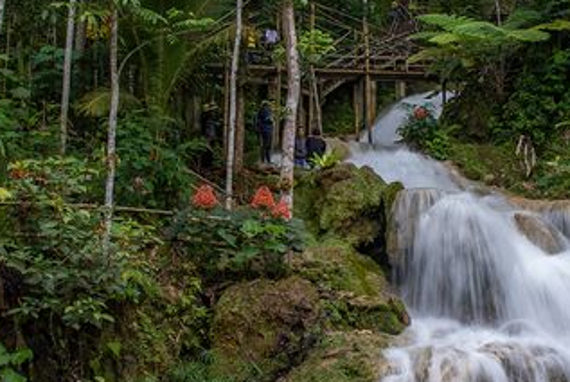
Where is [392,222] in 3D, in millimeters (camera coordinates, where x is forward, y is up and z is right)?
(15252, -510, 1757)

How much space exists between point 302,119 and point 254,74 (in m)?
2.20

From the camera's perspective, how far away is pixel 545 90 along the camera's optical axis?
20.4 metres

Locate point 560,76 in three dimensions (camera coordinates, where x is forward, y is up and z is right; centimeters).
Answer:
(2029, 251, 602)

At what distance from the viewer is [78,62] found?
17.1 metres

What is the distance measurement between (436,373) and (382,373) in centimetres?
64

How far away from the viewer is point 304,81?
74.4 feet

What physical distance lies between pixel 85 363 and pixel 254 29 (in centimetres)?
884

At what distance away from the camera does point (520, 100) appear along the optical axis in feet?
67.4

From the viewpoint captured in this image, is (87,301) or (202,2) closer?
(87,301)

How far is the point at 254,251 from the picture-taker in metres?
12.3

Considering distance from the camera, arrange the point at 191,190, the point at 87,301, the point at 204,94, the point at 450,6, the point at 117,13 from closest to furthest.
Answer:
the point at 87,301
the point at 117,13
the point at 191,190
the point at 204,94
the point at 450,6

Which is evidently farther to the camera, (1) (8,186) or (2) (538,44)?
(2) (538,44)

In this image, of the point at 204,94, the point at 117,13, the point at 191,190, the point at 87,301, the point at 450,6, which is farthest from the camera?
the point at 450,6

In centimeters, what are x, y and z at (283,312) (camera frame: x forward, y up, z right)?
(1183, -152, -1)

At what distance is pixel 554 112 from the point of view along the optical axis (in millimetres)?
19872

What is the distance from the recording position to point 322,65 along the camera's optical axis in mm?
23166

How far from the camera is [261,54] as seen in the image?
813 inches

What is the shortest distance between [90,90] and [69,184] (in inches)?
225

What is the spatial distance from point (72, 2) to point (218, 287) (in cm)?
408

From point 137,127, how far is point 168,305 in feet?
12.6

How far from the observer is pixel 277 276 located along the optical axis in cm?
1257
